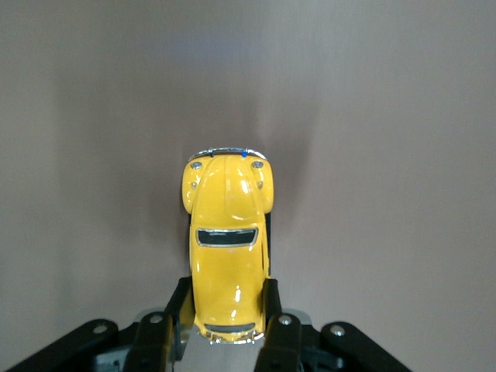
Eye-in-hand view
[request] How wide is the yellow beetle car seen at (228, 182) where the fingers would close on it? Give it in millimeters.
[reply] 37
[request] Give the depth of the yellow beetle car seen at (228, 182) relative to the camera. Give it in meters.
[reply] 0.137
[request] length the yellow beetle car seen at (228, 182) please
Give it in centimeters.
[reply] 9.6
